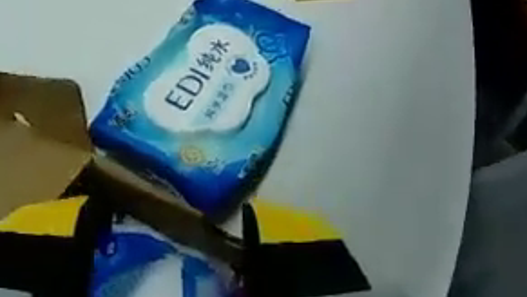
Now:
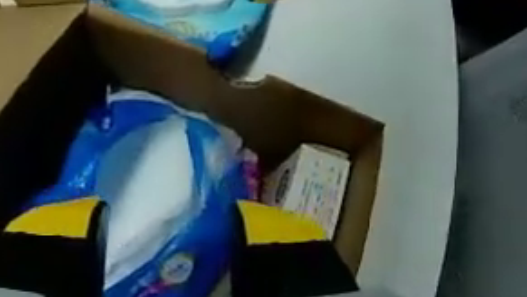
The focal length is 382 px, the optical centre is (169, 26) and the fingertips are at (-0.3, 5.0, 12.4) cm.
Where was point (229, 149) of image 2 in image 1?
[221, 284]
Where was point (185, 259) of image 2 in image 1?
out of view
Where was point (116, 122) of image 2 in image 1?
[119, 251]
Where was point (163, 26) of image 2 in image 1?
[174, 152]
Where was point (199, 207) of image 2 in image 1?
out of view
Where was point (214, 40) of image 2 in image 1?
[222, 171]
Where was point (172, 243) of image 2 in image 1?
out of view
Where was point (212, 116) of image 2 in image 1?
[209, 254]
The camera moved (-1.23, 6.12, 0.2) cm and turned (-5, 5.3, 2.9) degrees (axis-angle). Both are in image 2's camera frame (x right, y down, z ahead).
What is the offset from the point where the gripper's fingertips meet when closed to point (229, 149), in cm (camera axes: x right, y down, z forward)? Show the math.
Match in image 1: (221, 284)
Lens distortion: too large to triangulate
Estimated depth ≈ 18.2 cm
Right of the camera ≈ 3.0 cm
Down from the camera ≈ 6.1 cm
Offset = (right, down, depth) − fingertips = (3.0, 6.1, 18.2) − (-0.3, 5.0, 12.4) = (3.3, 1.1, 5.8) cm
Between the fingers? no
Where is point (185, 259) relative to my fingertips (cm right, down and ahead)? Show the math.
Match in image 1: out of view, so can't triangulate
Estimated depth ≈ 14.1 cm
Right of the camera ≈ 0.7 cm
Down from the camera ≈ 9.9 cm
Offset = (right, down, depth) − fingertips = (0.7, 9.9, 14.1) − (-0.3, 5.0, 12.4) = (1.0, 4.9, 1.7) cm
Between the fingers? no
